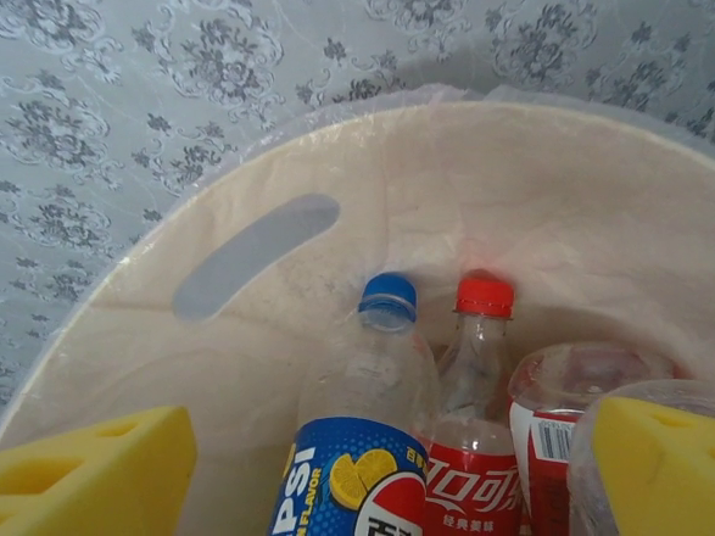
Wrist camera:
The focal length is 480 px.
Input: Which side of the red-capped bottle seen at (474,492), left or right from the camera's view, can a gripper come in from sideways with no risk of bumping the blue-labelled bottle seen at (355,475)?
Output: right
Input: Which direction, left or right as seen in the image, should the blue-labelled bottle seen at (355,475) be nudged to get it farther from the red-capped bottle seen at (474,492)?
Output: left
